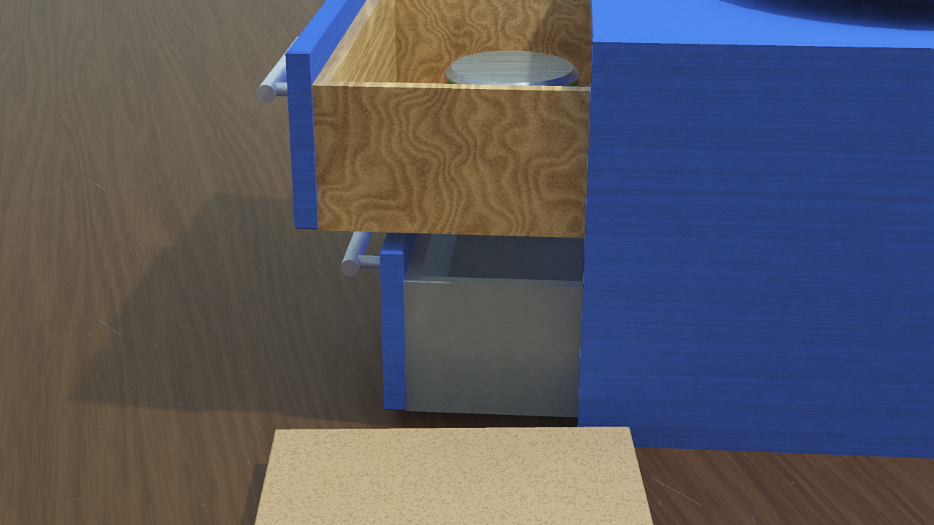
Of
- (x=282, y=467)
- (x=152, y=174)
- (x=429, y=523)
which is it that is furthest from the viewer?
(x=152, y=174)

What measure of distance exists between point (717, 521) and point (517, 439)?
0.11 meters

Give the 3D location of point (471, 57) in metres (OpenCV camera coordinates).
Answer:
(0.003, -0.132, 0.873)

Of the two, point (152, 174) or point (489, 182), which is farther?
point (152, 174)

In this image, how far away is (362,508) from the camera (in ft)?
2.07

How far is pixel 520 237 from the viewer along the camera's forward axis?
3.156ft

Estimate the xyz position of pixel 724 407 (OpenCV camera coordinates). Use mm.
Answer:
(135, 76, 709)

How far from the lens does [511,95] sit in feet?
2.18

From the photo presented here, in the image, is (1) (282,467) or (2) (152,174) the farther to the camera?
(2) (152,174)

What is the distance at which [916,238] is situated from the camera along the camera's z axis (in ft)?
2.18

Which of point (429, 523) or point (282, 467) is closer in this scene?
point (429, 523)

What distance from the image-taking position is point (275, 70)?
78.5 cm

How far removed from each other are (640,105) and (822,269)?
0.13 m

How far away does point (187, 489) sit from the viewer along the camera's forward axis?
684 millimetres

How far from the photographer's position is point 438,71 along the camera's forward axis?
940mm

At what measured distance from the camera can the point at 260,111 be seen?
1276 millimetres

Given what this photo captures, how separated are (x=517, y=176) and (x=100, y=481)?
26.3 cm

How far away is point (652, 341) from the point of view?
2.287 feet

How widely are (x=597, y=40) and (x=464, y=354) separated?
187 mm

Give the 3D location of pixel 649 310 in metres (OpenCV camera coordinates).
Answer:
(0.093, 0.024, 0.690)

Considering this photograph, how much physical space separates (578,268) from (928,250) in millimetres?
288

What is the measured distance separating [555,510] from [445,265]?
27.6 centimetres

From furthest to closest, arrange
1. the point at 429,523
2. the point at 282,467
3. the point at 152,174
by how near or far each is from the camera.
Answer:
the point at 152,174
the point at 282,467
the point at 429,523
